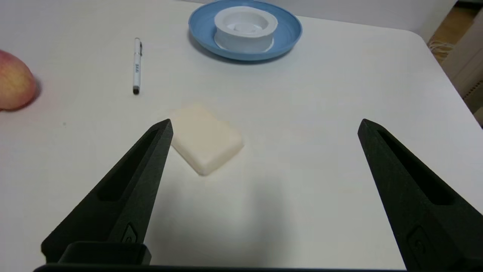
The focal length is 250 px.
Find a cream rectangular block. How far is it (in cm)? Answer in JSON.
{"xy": [205, 139], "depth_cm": 26.2}
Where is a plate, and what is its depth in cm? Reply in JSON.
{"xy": [290, 30], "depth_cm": 45.3}
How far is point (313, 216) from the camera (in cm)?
24.4
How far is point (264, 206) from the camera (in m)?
0.25
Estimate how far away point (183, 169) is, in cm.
26.8
